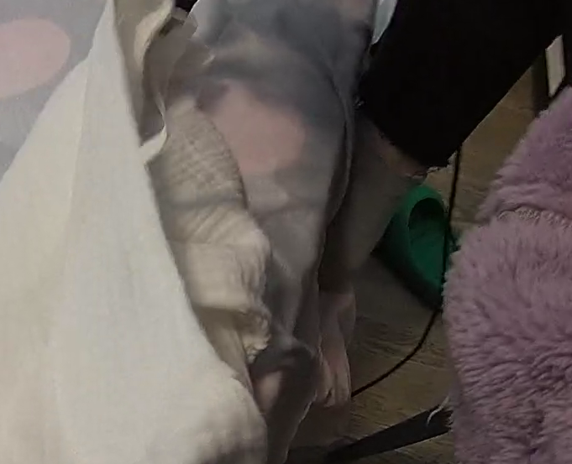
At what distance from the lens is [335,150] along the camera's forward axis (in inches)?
14.69

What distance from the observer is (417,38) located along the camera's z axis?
38.1 cm

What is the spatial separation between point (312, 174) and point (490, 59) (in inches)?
5.50

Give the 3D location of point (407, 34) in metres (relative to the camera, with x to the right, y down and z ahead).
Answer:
(0.081, -0.126, 0.385)

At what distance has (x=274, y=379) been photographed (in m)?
0.289

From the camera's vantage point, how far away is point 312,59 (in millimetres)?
408

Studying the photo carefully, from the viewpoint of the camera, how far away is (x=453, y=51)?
1.223ft

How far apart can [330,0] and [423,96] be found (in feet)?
0.367

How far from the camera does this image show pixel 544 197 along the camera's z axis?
0.648 feet

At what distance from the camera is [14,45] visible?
38.8cm

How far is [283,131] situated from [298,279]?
97mm

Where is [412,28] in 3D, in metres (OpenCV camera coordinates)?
(0.084, -0.130, 0.381)

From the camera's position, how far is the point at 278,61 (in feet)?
1.320

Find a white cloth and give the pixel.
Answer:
[62,288]
